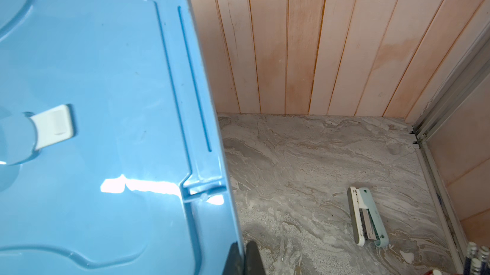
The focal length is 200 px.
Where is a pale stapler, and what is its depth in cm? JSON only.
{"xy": [366, 219], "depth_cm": 38.3}
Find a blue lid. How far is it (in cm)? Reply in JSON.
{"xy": [104, 225], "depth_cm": 12.1}
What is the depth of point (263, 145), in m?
0.541
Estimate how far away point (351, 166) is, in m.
0.468
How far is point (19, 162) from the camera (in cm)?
13.9
